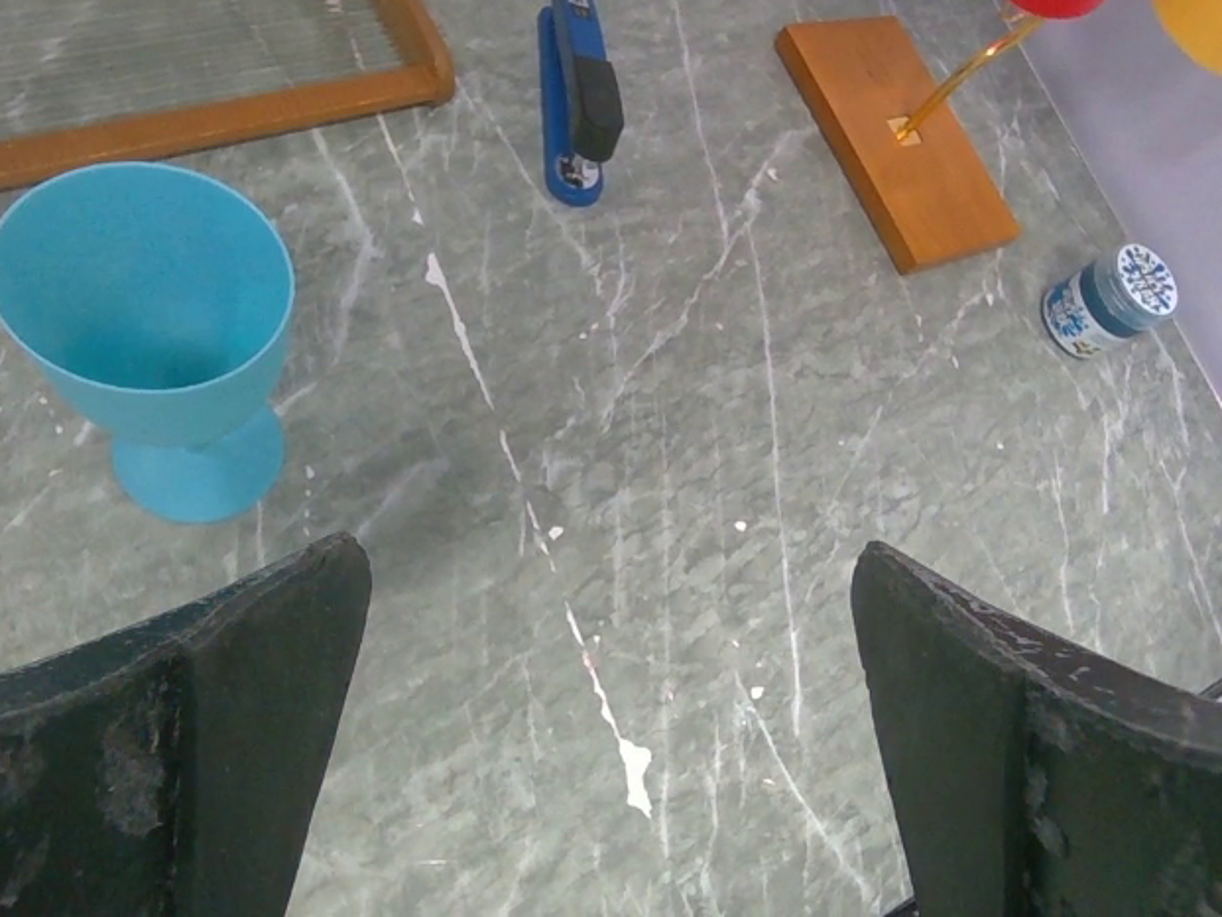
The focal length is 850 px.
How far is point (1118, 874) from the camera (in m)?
0.07
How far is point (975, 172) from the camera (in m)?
0.66
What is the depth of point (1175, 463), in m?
0.66
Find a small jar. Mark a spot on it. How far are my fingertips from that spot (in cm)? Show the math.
Where the fingertips would meet: at (606, 550), depth ≈ 14.9 cm
Small jar: at (1110, 302), depth ≈ 61.0 cm
Ahead = object depth − fingertip depth = 61.0 − 14.9 = 46.1 cm
Right of the fingertips ≈ 34.5 cm
Down from the fingertips ≈ -12.4 cm
Distance = √(ahead² + right² + down²) = √(46.1² + 34.5² + (-12.4)²) = 58.9 cm
